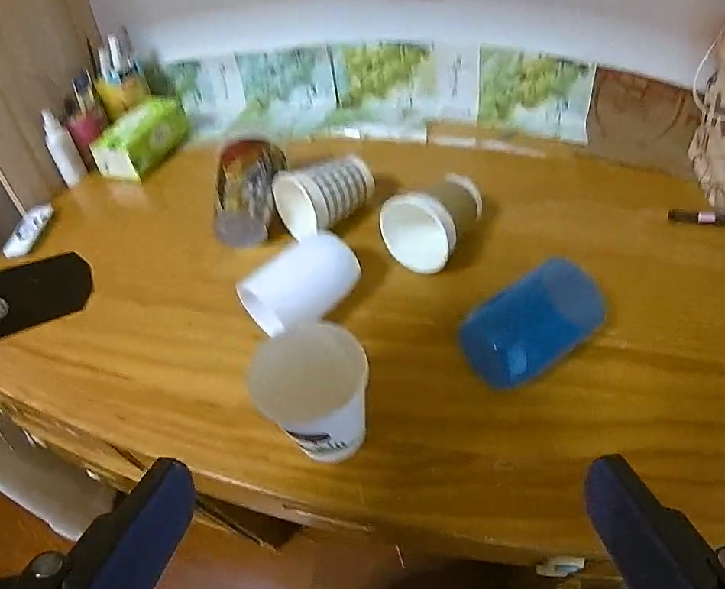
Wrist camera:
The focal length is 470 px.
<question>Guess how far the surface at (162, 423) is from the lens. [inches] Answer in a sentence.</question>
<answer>The range from the camera to the surface at (162, 423) is 14.0 inches.</answer>
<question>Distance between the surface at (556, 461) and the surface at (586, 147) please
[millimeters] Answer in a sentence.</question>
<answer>The distance separating the surface at (556, 461) and the surface at (586, 147) is roughly 425 millimeters.</answer>
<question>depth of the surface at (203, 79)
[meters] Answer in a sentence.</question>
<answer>The surface at (203, 79) sits 0.685 meters from the camera.</answer>
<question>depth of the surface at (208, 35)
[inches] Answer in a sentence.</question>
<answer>The camera sees the surface at (208, 35) at a depth of 24.4 inches.</answer>
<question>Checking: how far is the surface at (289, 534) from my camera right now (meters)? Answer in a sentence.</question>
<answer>The surface at (289, 534) is at a depth of 0.946 meters.</answer>
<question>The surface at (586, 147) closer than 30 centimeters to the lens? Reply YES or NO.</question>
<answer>NO</answer>
